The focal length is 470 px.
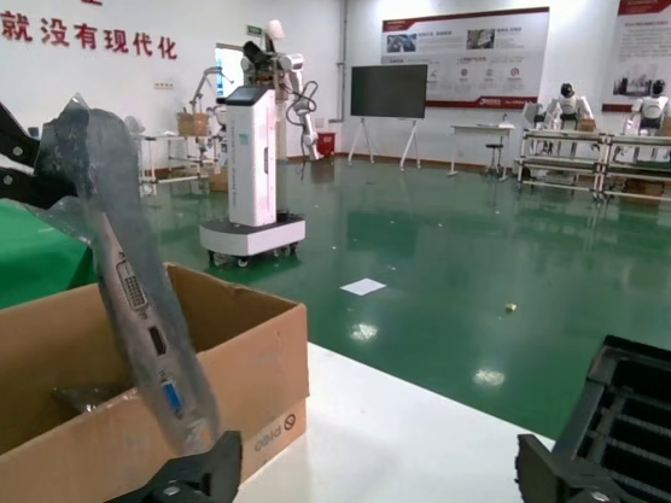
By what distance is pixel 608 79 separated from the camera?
5.664 m

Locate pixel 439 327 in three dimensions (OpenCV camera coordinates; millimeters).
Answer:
(555, 405, 2496)

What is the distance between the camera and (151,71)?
602.8 centimetres

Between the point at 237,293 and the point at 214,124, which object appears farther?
the point at 214,124

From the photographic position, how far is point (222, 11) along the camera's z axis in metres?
6.371

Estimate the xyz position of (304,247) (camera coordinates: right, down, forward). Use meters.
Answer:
(-0.242, -0.028, 3.788)

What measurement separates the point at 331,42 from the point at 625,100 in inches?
169.77

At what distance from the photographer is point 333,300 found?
9.248ft

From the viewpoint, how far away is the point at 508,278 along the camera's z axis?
317.4 cm

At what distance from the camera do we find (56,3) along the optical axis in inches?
208.97

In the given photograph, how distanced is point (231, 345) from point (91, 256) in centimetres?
117.3

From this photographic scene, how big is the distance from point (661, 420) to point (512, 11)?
6.921 metres

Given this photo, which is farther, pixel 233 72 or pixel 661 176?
pixel 233 72

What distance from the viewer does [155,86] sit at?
609.0 centimetres

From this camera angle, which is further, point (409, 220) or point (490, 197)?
point (490, 197)

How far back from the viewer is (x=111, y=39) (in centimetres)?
569.7

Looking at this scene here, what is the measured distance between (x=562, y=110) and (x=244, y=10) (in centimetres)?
447.1
